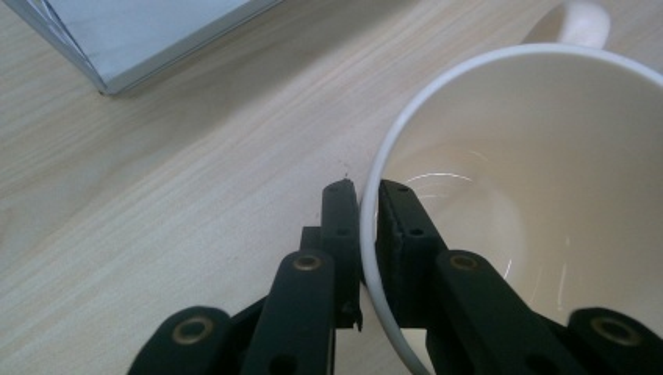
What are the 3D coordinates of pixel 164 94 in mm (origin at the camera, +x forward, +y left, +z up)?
(192, 95, 53)

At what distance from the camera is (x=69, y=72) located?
7.58 inches

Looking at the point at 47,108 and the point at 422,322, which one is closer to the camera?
the point at 422,322

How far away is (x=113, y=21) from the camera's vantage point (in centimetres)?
18.6

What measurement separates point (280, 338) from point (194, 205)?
14.0 cm

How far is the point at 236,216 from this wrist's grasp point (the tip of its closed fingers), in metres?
0.086

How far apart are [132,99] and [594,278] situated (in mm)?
241

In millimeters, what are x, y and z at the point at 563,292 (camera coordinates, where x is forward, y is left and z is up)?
(148, -102, -46)

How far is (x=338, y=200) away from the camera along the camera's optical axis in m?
0.096

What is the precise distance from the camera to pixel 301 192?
0.595ft

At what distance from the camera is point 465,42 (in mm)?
215

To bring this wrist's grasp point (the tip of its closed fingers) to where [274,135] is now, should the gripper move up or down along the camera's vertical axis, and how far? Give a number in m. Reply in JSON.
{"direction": "up", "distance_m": 0.037}

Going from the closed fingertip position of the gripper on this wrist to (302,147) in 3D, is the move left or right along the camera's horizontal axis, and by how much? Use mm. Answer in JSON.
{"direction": "left", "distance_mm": 26}

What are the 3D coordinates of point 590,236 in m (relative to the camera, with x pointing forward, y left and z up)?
(0.139, -0.107, -0.020)

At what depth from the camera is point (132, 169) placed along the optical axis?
0.179 metres

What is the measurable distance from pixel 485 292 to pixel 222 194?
14.6cm

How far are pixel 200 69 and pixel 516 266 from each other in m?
0.203

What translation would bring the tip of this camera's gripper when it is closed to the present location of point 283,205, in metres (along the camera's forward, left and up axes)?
(0.065, 0.035, -0.002)

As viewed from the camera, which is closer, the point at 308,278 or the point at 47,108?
the point at 308,278

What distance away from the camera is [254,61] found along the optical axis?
202mm

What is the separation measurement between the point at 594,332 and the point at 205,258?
0.156 meters

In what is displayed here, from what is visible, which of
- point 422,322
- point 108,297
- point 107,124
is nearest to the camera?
point 422,322

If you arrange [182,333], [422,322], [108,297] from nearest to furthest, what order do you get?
[182,333] → [422,322] → [108,297]

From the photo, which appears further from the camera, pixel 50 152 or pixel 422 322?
pixel 50 152

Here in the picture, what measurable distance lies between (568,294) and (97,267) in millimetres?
218

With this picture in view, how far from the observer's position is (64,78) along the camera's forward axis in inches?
7.54

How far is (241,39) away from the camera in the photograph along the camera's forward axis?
0.674ft
